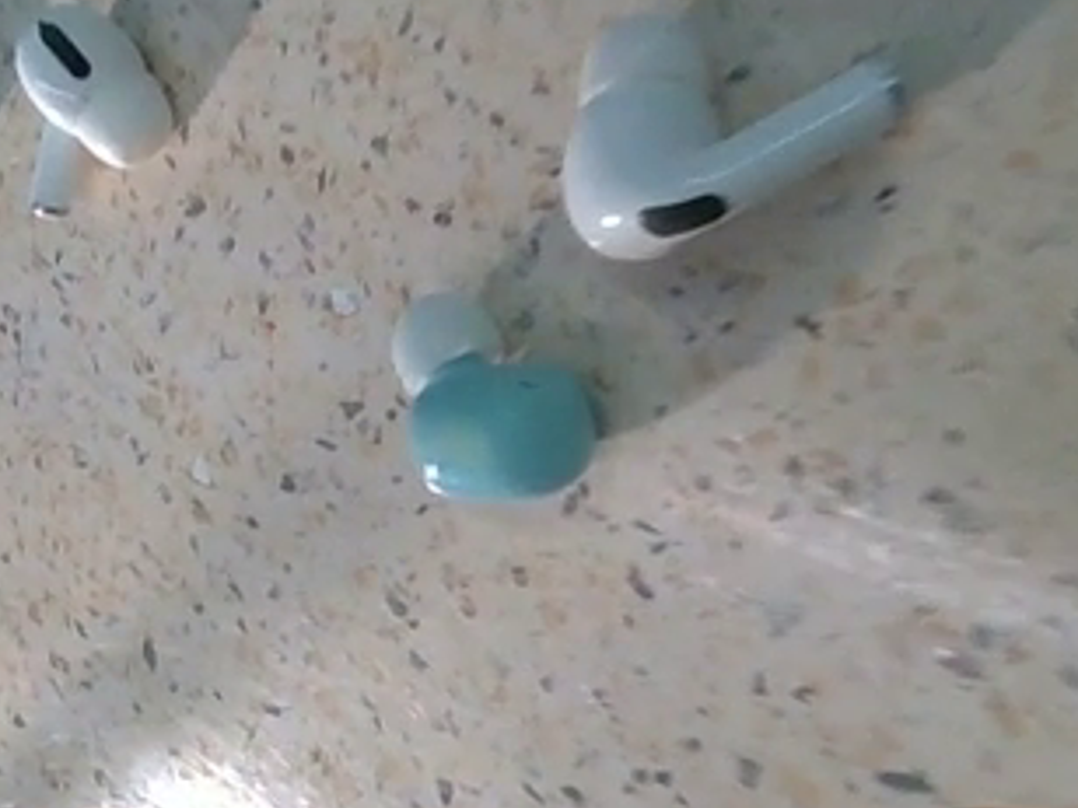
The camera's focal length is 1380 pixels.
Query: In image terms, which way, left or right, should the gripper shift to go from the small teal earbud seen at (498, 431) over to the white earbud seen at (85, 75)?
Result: left
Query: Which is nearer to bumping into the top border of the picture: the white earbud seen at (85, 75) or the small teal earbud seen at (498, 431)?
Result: the white earbud
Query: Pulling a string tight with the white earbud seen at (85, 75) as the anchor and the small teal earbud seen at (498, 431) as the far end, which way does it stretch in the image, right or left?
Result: right
